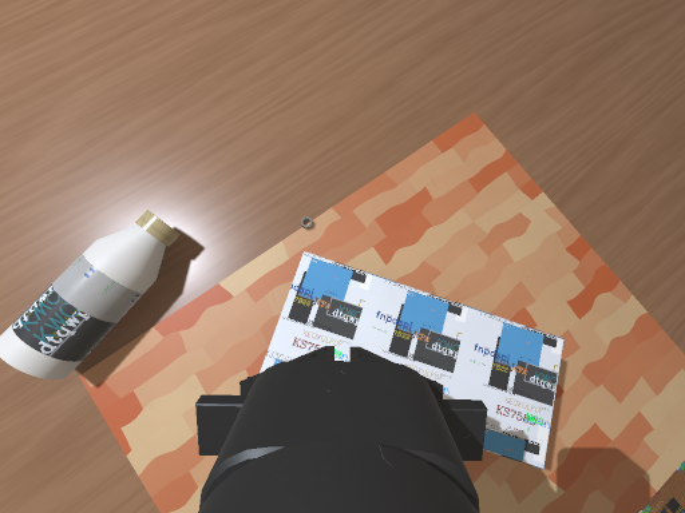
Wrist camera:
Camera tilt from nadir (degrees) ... 14
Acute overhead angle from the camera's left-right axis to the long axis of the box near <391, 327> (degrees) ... 18
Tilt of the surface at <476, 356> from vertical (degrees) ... 90
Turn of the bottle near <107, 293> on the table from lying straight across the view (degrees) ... 53
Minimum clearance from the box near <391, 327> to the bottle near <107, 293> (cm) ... 10.3
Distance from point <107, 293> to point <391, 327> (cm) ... 20.0
